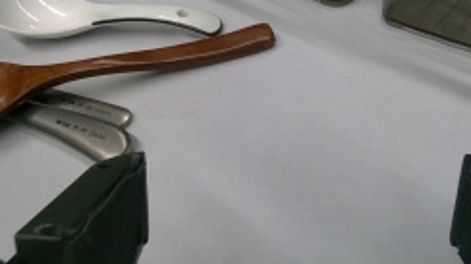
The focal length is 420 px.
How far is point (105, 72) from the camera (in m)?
0.195
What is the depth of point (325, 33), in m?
0.212
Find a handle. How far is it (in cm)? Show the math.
Location: (248, 41)
Opposite edges: (26, 83), (273, 37)
Span in pixels = sqrt((273 - 26)^2 + (83 - 37)^2) = 251 px
Physical span: about 11.6 cm
Depth = focal length * physical span / span in pixels = 420 * 11.6 / 251 = 19.4 cm
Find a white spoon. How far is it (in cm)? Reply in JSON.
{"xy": [31, 10], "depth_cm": 24.0}
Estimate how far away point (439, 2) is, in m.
0.186
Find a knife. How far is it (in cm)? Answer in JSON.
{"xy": [89, 133], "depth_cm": 17.9}
